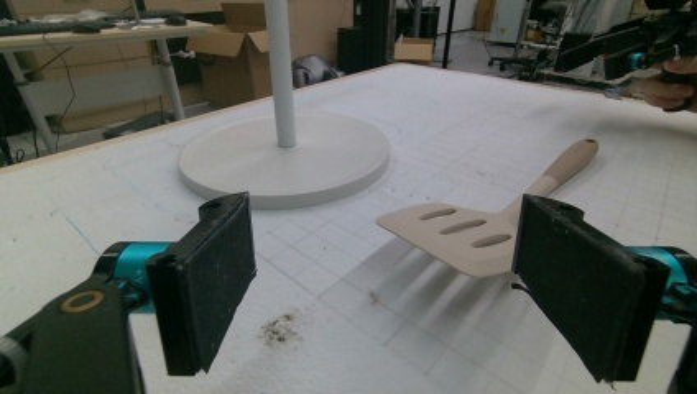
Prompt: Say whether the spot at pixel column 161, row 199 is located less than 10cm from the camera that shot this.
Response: no

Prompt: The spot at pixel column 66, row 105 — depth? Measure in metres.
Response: ~1.550m

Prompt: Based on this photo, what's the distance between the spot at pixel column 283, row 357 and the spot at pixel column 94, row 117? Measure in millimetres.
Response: ~2233mm

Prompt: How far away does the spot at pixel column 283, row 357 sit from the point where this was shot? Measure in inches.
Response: ~6.8in

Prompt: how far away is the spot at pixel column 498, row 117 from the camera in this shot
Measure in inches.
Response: ~18.5in

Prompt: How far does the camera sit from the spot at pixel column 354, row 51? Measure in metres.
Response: ~3.133m

